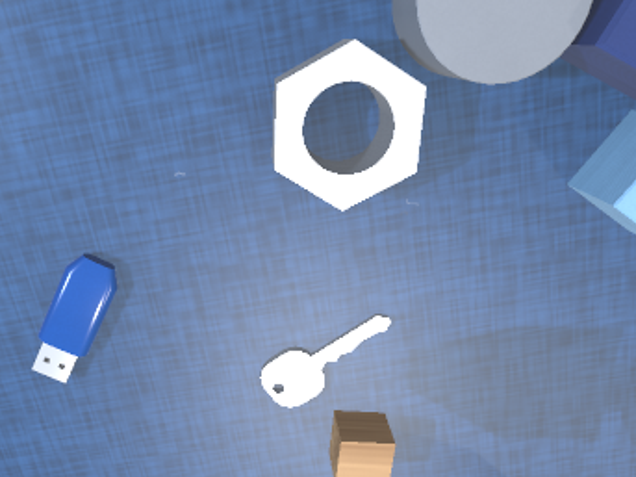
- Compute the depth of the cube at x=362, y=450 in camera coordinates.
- 201 mm
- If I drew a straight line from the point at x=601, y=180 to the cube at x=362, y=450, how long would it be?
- 108 mm
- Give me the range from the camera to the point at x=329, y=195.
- 172 mm
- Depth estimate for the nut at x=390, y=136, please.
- 172 mm
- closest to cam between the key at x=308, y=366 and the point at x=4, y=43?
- The point at x=4, y=43
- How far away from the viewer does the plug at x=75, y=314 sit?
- 188 mm
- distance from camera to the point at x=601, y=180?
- 185 mm
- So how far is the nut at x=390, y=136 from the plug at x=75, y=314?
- 110 mm
